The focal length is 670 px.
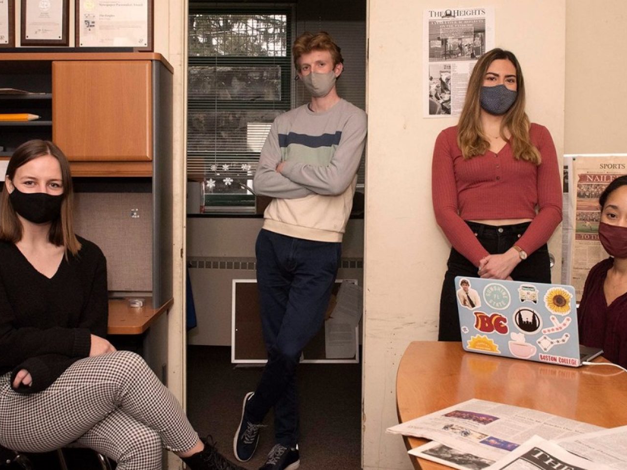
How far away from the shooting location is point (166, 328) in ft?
9.12

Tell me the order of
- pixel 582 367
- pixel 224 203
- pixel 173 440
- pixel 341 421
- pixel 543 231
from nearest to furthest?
pixel 582 367 < pixel 173 440 < pixel 543 231 < pixel 341 421 < pixel 224 203

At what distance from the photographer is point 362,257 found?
4.74 meters

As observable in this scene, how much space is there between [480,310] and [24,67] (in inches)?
81.5

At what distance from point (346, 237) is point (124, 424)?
2878 millimetres

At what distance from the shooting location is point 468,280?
1.69 metres

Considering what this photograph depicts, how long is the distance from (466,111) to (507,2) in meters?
0.56

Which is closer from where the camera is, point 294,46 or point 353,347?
point 294,46

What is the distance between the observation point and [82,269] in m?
2.13

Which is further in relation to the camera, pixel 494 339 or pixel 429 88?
pixel 429 88

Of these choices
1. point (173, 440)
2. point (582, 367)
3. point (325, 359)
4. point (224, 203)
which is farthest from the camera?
point (224, 203)

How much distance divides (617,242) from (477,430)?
1.04 m

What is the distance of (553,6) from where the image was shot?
2.76 m

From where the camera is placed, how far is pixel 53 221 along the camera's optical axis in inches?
82.3

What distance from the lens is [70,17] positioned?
2719 millimetres

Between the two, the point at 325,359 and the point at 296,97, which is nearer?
the point at 325,359

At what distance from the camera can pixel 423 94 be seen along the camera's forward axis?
9.15 ft

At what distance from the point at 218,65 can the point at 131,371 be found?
371 cm

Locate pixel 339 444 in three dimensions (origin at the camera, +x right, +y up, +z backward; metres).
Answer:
(0.12, -0.99, -3.17)

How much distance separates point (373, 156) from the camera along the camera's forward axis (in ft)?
9.21

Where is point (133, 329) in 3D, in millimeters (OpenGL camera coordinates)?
(-613, -324, -2235)

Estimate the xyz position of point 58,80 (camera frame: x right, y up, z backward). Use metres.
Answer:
(-0.96, 0.58, -2.45)

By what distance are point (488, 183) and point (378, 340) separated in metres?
0.82
